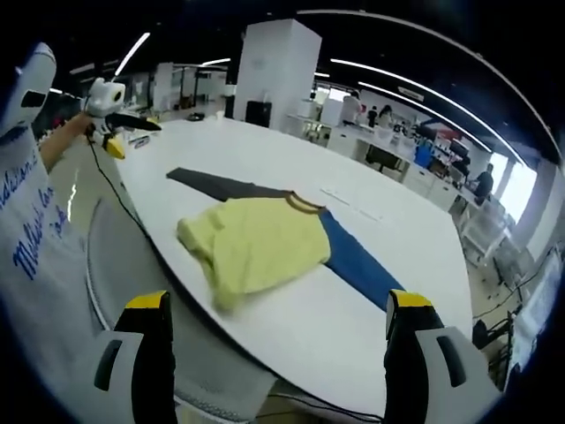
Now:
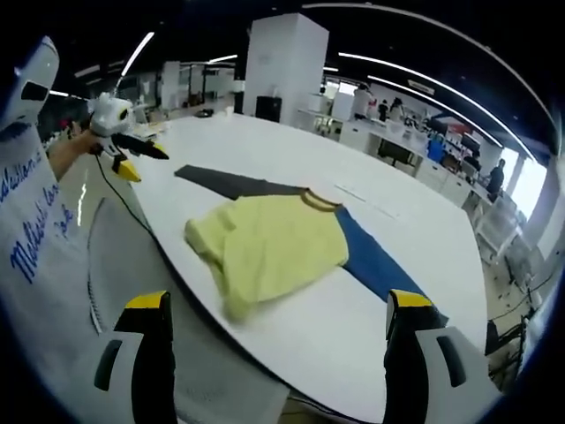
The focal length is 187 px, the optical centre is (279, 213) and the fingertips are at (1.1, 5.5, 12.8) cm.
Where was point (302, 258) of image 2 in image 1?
[286, 256]
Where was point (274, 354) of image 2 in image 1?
[261, 344]
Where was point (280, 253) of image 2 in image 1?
[265, 251]
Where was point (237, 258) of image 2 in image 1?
[225, 255]
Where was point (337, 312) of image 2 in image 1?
[320, 306]
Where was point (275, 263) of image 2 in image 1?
[261, 260]
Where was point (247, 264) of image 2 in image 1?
[235, 261]
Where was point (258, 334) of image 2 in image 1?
[245, 325]
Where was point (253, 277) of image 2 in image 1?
[241, 272]
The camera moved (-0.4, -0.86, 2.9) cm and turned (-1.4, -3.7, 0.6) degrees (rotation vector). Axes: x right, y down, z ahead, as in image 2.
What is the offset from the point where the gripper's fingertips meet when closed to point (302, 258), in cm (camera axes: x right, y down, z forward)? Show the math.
In image 1: (286, 256)
Lens distortion: small
With the camera's turn undone = (286, 256) rotated by (1.4, 3.7, -0.6) degrees = (298, 251)
Parallax in y = 251 - 258 = -7 px, too small to triangulate
Estimated depth ~ 36.9 cm
Right of the camera ~ 4.7 cm
Down from the camera ~ 9.1 cm
From the fingertips = (right, down, depth) - fingertips = (4.7, 9.1, 36.9) - (1.1, 5.5, 12.8) = (3.6, 3.6, 24.1) cm
Would the fingertips close on that exact spot? no
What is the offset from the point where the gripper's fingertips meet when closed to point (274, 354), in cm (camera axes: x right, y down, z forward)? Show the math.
In image 1: (261, 344)
Lens distortion: too large to triangulate
Estimated depth ~ 22.6 cm
Right of the camera ~ -0.6 cm
Down from the camera ~ 21.6 cm
From the fingertips = (right, down, depth) - fingertips = (-0.6, 21.6, 22.6) - (1.1, 5.5, 12.8) = (-1.7, 16.1, 9.8) cm
Would the fingertips close on that exact spot? no
